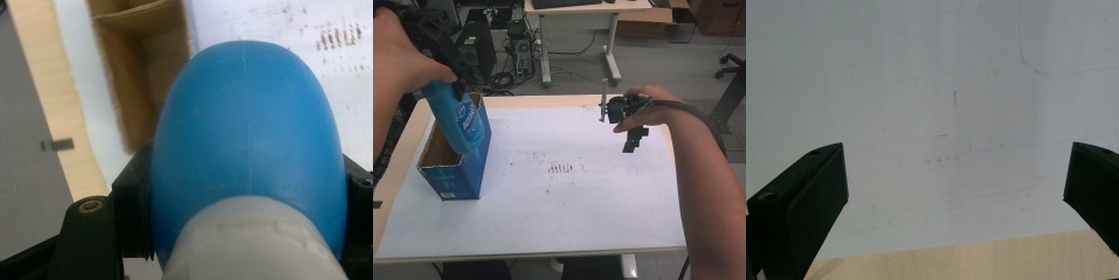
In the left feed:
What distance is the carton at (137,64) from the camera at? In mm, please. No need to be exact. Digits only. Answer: 394
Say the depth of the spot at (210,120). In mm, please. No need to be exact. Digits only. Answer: 72
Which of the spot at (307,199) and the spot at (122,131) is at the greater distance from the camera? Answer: spot at (122,131)
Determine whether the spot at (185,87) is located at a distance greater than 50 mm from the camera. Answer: yes
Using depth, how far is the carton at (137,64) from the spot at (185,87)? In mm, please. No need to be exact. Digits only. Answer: 336
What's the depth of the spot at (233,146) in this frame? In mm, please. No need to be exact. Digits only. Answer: 68
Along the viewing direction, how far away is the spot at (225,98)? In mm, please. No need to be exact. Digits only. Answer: 73
